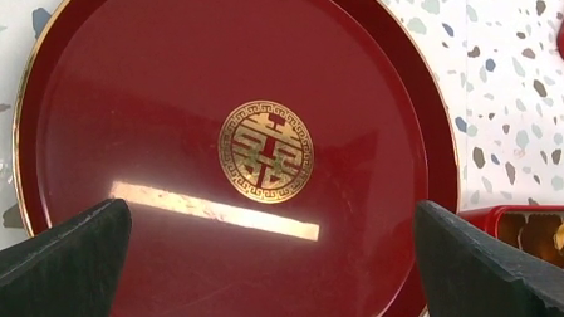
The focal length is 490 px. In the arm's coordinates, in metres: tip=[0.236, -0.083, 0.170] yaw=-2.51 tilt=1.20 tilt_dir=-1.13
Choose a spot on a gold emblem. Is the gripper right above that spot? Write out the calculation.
Gold emblem: at (265, 141)
Spot straight below the gripper: (159, 249)
Error right in the picture ≈ 0.065 m
Error up in the picture ≈ 0.074 m
Picture right, in the arm's axes = (cos(yaw), sin(yaw)) = (cos(-2.51), sin(-2.51)) = (-0.807, -0.590)
Picture up, in the arm's axes = (-sin(yaw), cos(yaw)) = (0.590, -0.807)
Move = error right × picture right + error up × picture up = 0.065 × (-0.807, -0.590) + 0.074 × (0.590, -0.807) = (-0.009, -0.098) m
New position = tip + move = (0.236, -0.083) + (-0.009, -0.098) = (0.227, -0.181) m
Length of the move = √((-0.009)² + (-0.098)²) = 0.098 m
Lined up (within 0.02 m)? 0.098 ≥ 0.02, so no
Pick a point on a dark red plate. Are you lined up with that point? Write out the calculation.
Dark red plate: at (220, 83)
Spot straight below the gripper: (159, 249)
Error right in the picture ≈ 0.030 m
Error up in the picture ≈ 0.109 m
Picture right, in the arm's axes = (cos(yaw), sin(yaw)) = (cos(-2.51), sin(-2.51)) = (-0.807, -0.590)
Picture up, in the arm's axes = (-sin(yaw), cos(yaw)) = (0.590, -0.807)
Move = error right × picture right + error up × picture up = 0.030 × (-0.807, -0.590) + 0.109 × (0.590, -0.807) = (0.040, -0.106) m
New position = tip + move = (0.236, -0.083) + (0.040, -0.106) = (0.276, -0.189) m
Length of the move = √(0.040² + (-0.106)²) = 0.113 m
Lined up (within 0.02 m)? 0.113 ≥ 0.02, so no
